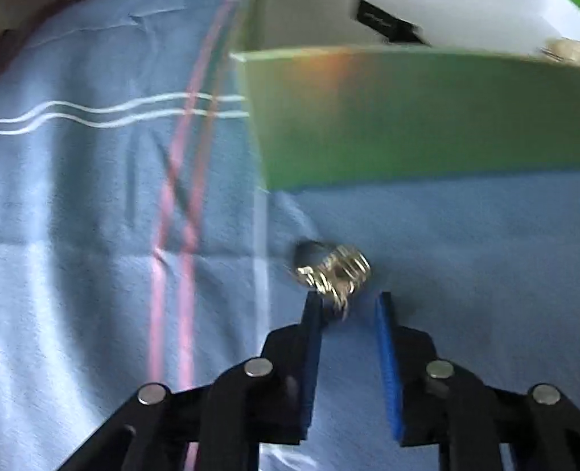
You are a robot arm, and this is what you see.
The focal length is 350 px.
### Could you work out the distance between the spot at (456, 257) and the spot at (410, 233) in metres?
Approximately 0.022 m

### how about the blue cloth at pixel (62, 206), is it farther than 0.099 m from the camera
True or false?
True

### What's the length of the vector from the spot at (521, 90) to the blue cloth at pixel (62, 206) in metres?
Approximately 0.216 m

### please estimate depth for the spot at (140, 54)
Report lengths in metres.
Approximately 0.217 m

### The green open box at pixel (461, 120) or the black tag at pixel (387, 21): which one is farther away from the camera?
The black tag

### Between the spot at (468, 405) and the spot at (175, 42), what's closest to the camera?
The spot at (468, 405)

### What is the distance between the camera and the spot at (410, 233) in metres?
Approximately 0.141 m

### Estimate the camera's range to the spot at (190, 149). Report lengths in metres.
Approximately 0.170 m

